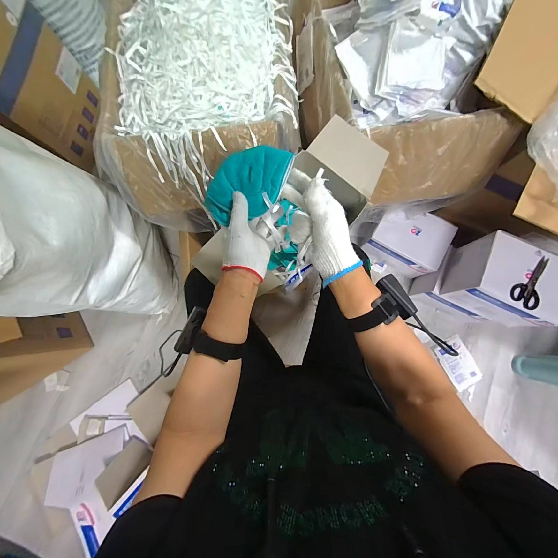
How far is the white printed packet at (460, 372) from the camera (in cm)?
102.7
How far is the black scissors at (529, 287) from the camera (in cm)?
71.1
